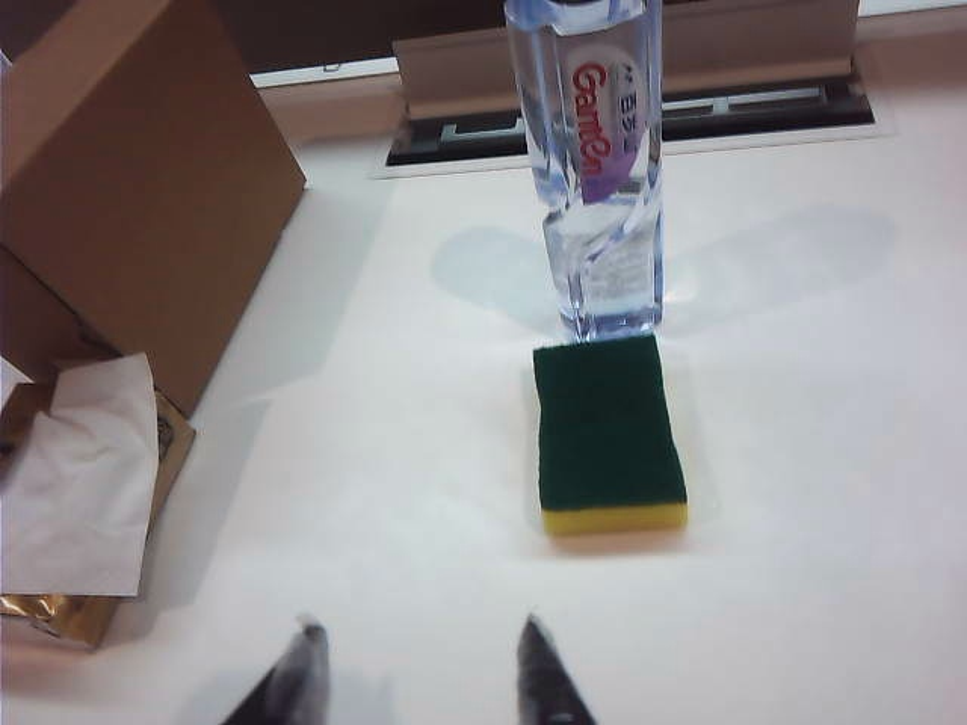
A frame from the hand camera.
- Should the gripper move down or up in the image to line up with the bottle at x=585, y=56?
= up
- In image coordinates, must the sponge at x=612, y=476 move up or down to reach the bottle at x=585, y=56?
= up
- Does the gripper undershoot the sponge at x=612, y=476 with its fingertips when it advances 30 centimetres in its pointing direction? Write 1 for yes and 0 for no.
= 0
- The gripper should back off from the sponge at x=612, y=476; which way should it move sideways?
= left
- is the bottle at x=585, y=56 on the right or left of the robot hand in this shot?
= right
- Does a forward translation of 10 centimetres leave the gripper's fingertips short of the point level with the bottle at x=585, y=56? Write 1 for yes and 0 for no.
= 1
